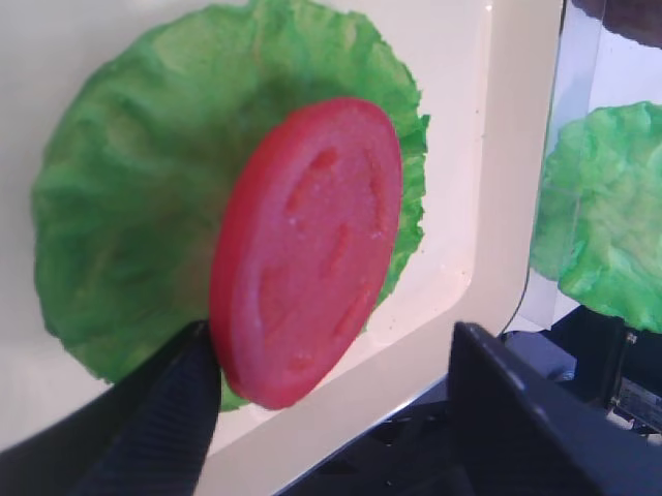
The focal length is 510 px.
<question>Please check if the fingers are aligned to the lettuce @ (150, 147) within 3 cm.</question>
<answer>Nope.</answer>
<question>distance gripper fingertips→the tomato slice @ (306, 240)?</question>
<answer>2.6 cm.</answer>
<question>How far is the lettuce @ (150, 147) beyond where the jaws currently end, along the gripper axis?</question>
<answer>1.3 cm.</answer>
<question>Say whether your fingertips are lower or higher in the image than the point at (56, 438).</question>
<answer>Higher.</answer>
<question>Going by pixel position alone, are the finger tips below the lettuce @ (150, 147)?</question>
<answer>Yep.</answer>
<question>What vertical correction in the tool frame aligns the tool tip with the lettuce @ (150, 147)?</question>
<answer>Up 4.4 cm.</answer>
